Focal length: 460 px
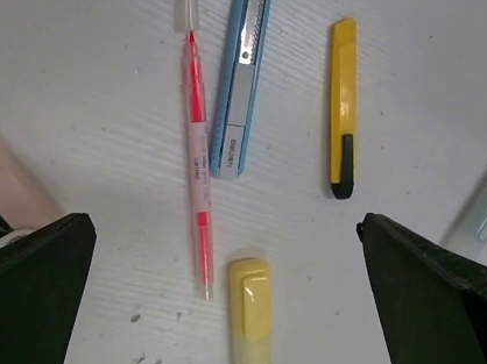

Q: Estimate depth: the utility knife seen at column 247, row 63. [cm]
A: 23.4 cm.
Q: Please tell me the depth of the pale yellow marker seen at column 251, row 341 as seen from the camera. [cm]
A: 27.0 cm.
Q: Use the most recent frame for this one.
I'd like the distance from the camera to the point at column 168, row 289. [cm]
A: 25.8 cm.
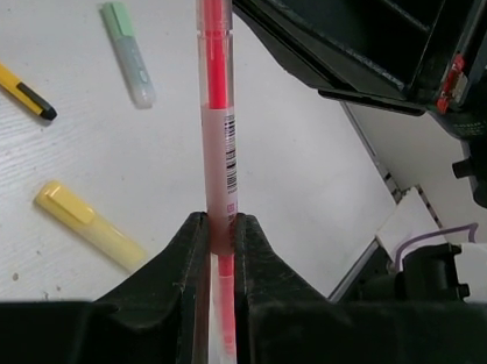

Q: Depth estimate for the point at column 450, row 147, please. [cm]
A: 76.9 cm.
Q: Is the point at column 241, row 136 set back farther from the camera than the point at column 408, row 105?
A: Yes.
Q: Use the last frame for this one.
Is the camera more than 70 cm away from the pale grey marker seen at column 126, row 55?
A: No.
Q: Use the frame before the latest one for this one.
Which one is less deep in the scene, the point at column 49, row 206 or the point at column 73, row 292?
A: The point at column 73, row 292.
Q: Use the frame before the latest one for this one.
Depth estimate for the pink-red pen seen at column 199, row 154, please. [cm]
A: 23.8 cm.
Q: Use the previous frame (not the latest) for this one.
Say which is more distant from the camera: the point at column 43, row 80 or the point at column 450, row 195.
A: The point at column 450, row 195.
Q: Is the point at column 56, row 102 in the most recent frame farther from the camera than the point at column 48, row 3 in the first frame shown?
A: Yes.
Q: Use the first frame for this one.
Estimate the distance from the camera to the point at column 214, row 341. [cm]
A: 27.6 cm.
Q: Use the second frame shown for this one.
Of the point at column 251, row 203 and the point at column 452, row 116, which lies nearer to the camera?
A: The point at column 452, row 116.
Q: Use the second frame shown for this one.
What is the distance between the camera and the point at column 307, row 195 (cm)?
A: 60.8 cm.
